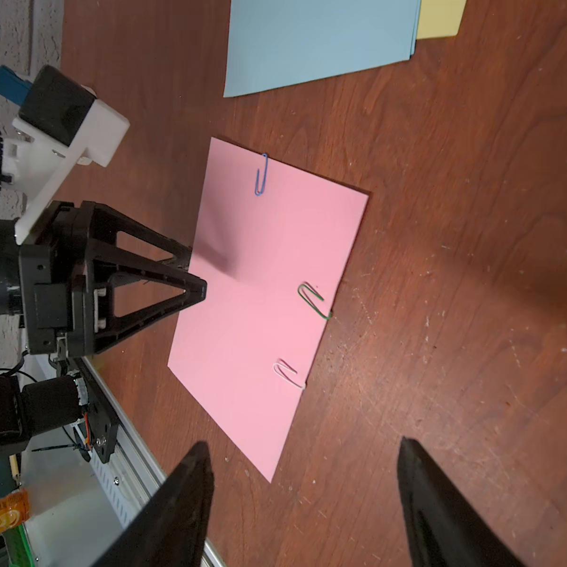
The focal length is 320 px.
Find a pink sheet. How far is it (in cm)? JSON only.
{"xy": [274, 241], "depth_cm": 22.2}
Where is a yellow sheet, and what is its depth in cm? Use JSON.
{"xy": [432, 28], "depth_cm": 15.3}
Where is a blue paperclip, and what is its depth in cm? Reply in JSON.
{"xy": [259, 193], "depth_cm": 22.8}
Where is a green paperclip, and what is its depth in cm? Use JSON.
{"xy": [306, 286], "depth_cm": 20.8}
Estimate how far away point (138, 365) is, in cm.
35.4
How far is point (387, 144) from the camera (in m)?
0.170
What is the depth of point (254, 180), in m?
0.230
